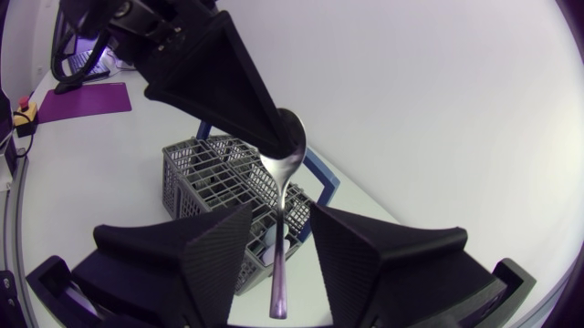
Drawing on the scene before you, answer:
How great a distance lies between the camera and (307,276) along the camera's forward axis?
319 mm

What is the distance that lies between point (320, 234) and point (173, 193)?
0.248 meters

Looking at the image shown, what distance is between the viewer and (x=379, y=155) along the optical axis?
0.617 meters

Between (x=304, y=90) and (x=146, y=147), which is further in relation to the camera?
(x=304, y=90)

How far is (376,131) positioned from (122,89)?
88.4 cm

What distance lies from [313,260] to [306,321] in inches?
5.03

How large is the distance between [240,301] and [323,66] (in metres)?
0.724

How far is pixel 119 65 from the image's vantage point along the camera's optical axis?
692 mm

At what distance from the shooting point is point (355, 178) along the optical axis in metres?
0.683

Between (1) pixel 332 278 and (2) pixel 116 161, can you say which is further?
(2) pixel 116 161

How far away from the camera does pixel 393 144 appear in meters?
0.580

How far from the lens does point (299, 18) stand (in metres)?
0.710

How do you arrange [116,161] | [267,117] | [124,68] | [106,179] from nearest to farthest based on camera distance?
[267,117] < [106,179] < [116,161] < [124,68]

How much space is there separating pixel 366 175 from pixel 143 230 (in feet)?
2.229

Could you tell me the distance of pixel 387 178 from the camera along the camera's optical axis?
607mm

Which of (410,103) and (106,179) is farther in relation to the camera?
(410,103)

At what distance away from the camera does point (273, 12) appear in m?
0.786

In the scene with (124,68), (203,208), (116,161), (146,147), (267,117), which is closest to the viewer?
(267,117)

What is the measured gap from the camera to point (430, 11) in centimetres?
40.3

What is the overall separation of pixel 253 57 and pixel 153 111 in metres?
0.555

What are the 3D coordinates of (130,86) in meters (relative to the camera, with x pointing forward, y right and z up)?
(0.592, -0.576, 0.254)

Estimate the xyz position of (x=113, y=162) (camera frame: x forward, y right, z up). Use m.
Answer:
(0.323, -0.351, -0.019)

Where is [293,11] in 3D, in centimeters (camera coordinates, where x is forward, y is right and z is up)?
(71.9, 4.1, 59.4)
